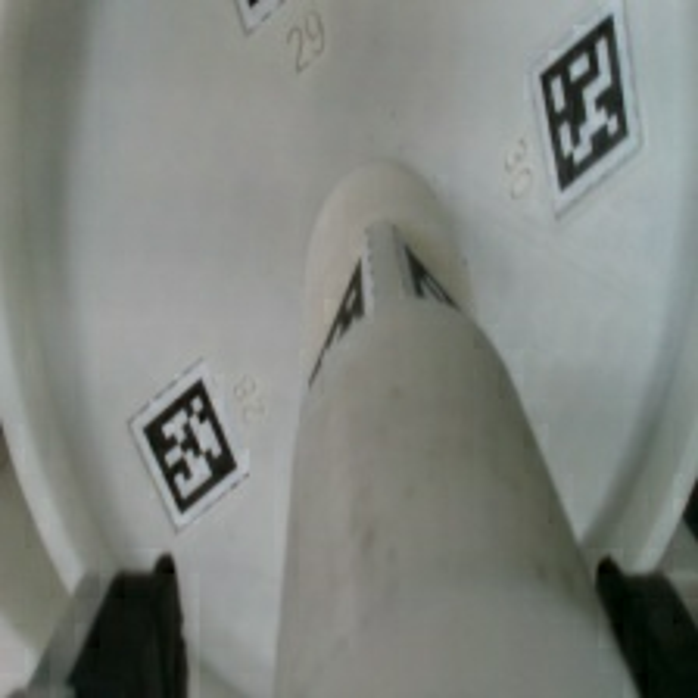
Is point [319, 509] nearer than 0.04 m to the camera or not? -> No
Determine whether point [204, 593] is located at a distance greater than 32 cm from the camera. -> No
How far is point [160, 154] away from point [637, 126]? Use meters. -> approx 0.127 m
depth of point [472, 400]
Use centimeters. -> 6.5 cm.
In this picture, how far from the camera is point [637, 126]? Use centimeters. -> Somewhere near 13.4 cm.
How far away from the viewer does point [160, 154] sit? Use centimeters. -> That's 12.8 cm.
